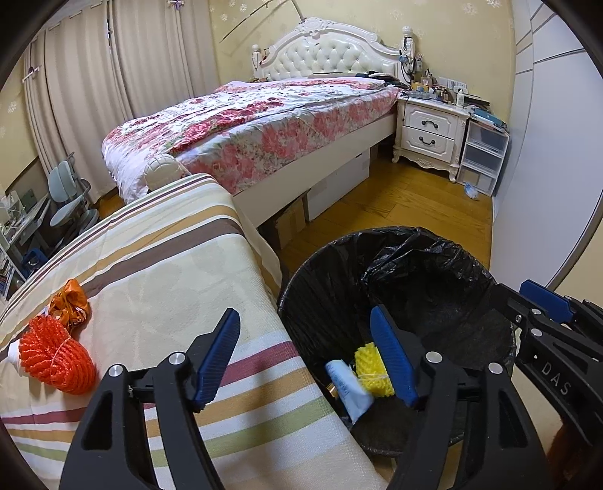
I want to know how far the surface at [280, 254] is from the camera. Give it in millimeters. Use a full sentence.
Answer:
The distance from the camera to the surface at [280, 254] is 1066 millimeters.
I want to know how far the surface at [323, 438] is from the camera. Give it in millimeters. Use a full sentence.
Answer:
The distance from the camera to the surface at [323, 438] is 93 millimeters.
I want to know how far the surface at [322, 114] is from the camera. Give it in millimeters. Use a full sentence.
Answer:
The distance from the camera to the surface at [322, 114] is 825 millimeters.
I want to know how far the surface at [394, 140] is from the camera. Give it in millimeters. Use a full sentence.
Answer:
The distance from the camera to the surface at [394, 140] is 1647 millimeters.
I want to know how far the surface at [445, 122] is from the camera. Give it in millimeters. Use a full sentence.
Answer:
The distance from the camera to the surface at [445, 122] is 1172 millimeters.
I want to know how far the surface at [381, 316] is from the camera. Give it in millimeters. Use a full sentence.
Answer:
The distance from the camera to the surface at [381, 316] is 102 millimeters.
